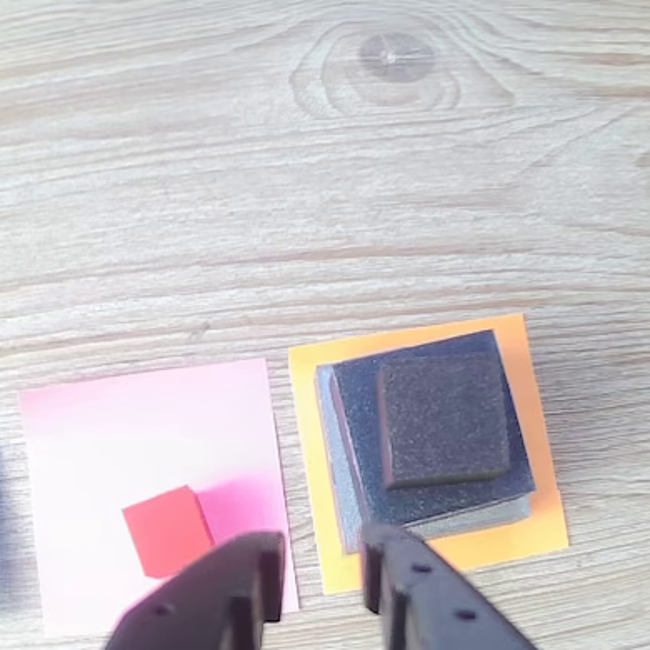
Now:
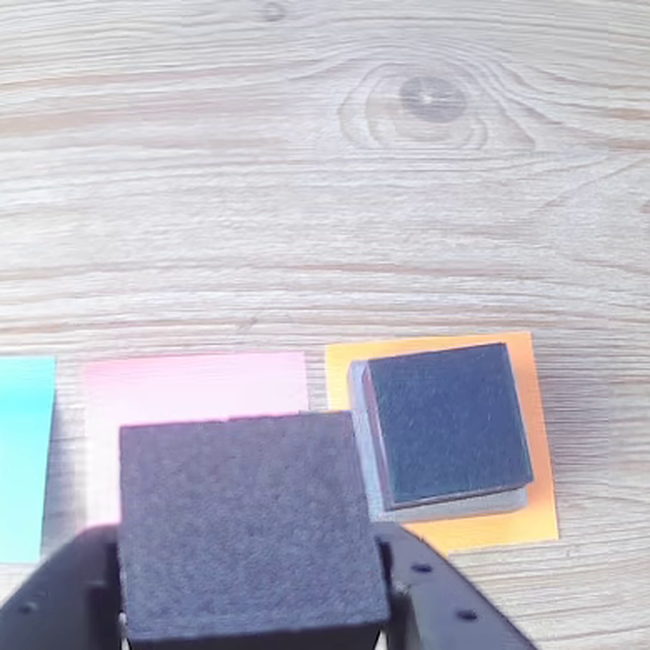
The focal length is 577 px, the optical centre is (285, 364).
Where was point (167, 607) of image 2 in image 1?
out of view
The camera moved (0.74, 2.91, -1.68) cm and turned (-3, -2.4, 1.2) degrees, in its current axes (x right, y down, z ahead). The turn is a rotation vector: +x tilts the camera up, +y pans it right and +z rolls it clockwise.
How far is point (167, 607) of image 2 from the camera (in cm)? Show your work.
Same point in image 1: out of view, so can't triangulate
Depth by eye ≈ 10.5 cm
